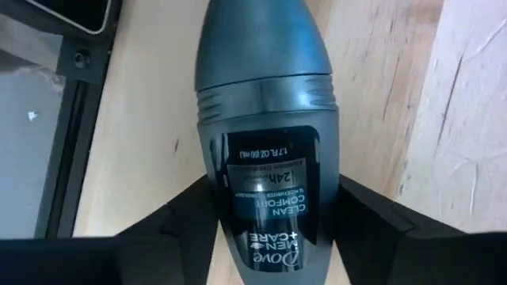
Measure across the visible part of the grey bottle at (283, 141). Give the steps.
Real span ≈ 4.3 cm
Opposite edges: (201, 142), (337, 141)
Span in the image = √((337 − 201)² + (142 − 141)²) = 136 px
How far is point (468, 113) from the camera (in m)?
0.100
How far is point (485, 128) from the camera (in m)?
0.100
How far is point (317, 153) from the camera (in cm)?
7.5
